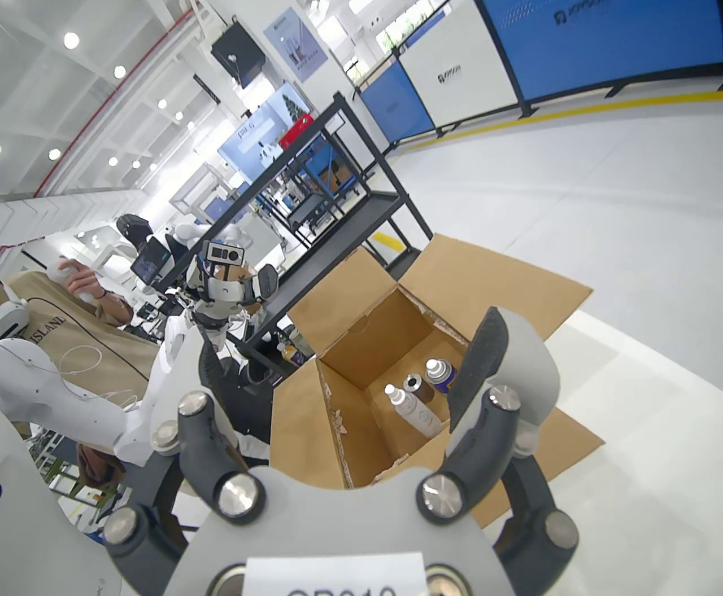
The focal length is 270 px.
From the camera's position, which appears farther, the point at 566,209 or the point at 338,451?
the point at 566,209

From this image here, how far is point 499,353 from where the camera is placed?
0.08 metres

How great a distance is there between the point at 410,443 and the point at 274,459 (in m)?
0.23

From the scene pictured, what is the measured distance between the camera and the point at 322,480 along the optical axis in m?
0.34

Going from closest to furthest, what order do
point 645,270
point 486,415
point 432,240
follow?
1. point 486,415
2. point 432,240
3. point 645,270

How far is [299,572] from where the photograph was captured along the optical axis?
0.147ft

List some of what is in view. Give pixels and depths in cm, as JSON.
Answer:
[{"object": "box", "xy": [362, 338], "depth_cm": 58.0}, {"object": "pale floor", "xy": [566, 185], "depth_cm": 152.9}]

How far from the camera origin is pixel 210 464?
0.212ft

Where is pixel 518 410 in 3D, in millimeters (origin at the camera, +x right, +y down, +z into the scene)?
(42, 30, 71)

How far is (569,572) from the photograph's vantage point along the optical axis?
26.4 cm

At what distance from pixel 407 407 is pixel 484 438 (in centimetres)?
36.8

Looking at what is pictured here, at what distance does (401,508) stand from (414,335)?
0.57 m

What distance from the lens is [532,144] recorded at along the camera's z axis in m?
2.08

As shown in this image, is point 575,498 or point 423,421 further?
point 423,421

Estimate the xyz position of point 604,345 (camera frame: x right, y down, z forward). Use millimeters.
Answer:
(359, 72, 382)

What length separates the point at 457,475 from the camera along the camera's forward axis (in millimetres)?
60

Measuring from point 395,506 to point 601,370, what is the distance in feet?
1.50

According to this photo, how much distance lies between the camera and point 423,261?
0.51 meters
